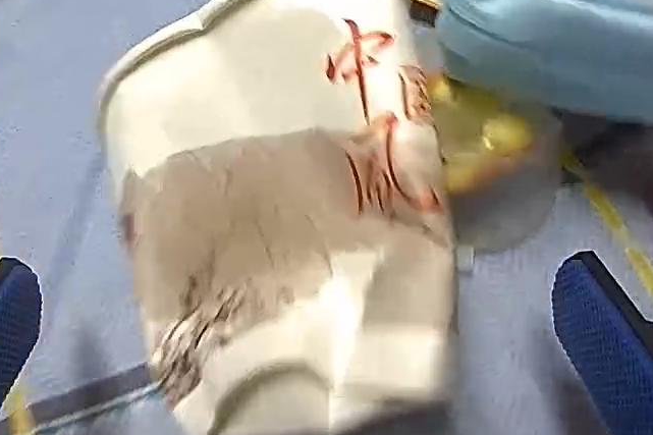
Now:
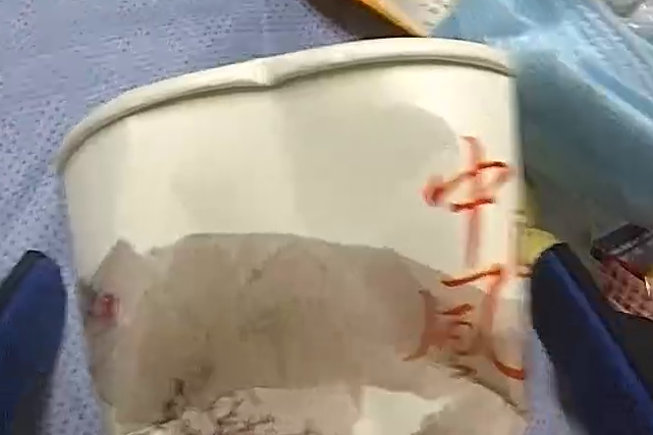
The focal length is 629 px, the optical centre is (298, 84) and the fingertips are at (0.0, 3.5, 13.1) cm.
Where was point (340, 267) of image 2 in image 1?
[287, 153]
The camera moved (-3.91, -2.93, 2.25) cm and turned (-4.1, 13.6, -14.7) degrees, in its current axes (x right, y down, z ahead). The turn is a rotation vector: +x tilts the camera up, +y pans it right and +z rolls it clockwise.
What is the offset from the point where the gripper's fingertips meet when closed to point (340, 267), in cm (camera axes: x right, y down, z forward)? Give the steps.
Match in image 1: (287, 153)
Lens distortion: small
Without the rotation = (287, 153) rotated by (4.1, -13.6, 14.7) degrees = (124, 85)
Disparity in x = 124 - 340 = -216 px
Pixels from centre = 124 - 298 = -174 px
Depth = (focal length * move right - pixels from centre * move ahead) / disparity = (629 * (-3.91) - (-174) * 2.25) / (-216) = (-2459.39 - (-391.5)) / (-216) = -2067.89 / (-216) = 9.6 cm
Right of the camera = (x - centre x) * depth / focal length = (340 - 298) * 9.6 / 629 = 0.6 cm
Down from the camera = (y - centre y) * depth / focal length = (267 - 84) * 9.6 / 629 = 2.8 cm
Offset = (right, down, depth) - fingertips = (0.6, 2.8, 9.6) - (0.0, 3.5, 13.1) = (0.6, -0.7, -3.5) cm
Would closing now pinch that exact spot? maybe
